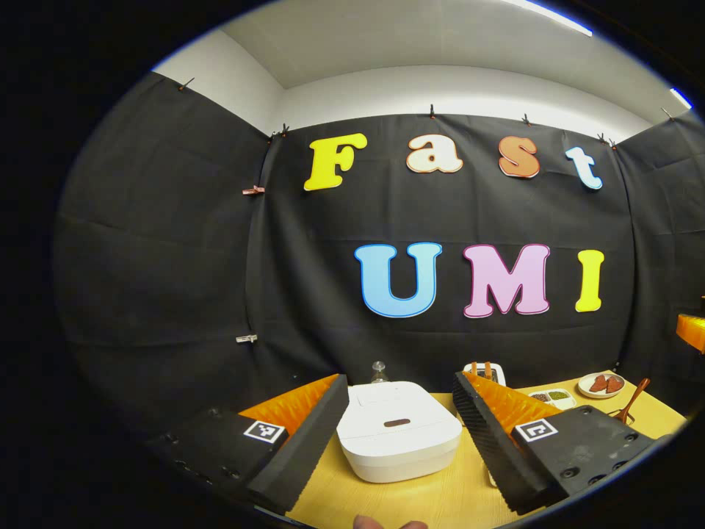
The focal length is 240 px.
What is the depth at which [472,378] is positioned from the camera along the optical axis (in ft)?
0.367

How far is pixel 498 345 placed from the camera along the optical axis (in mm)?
705

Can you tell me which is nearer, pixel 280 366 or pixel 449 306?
pixel 449 306

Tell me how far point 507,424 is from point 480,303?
80.6 centimetres

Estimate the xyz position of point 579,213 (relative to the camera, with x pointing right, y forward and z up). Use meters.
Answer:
(0.922, 0.613, 0.257)

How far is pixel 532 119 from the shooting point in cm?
70.4

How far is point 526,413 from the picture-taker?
5.9cm

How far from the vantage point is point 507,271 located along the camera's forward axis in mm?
721

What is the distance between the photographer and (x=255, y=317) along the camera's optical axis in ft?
3.167

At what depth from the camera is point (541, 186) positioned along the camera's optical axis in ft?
2.248

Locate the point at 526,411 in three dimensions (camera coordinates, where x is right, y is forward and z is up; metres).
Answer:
(0.069, 0.060, -0.073)

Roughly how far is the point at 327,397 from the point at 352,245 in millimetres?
814

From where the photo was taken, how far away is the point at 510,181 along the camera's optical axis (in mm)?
733

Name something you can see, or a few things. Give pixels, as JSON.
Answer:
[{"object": "clear bottle", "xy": [380, 371]}, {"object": "small plate", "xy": [600, 385]}]

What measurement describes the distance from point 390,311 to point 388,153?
75.2cm

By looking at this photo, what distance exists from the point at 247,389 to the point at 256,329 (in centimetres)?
32.5

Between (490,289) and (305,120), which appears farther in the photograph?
(305,120)
